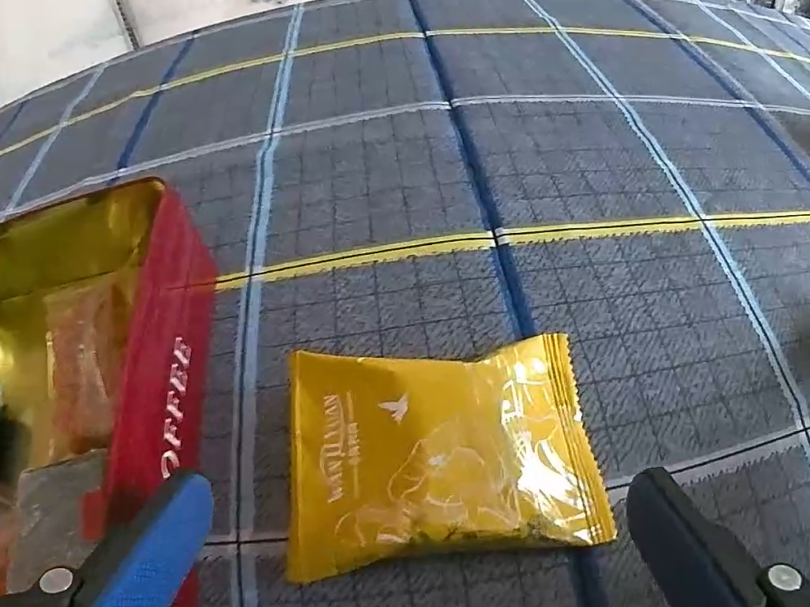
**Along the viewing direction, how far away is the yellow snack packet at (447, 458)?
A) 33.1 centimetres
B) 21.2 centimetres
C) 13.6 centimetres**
C)

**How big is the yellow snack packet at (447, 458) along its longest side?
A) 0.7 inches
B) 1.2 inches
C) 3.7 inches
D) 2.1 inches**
C)

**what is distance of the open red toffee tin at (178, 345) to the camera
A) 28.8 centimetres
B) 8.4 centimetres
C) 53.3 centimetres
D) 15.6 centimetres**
D)

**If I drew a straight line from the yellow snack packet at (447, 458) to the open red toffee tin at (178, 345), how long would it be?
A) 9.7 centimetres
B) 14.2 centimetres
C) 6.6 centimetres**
A)

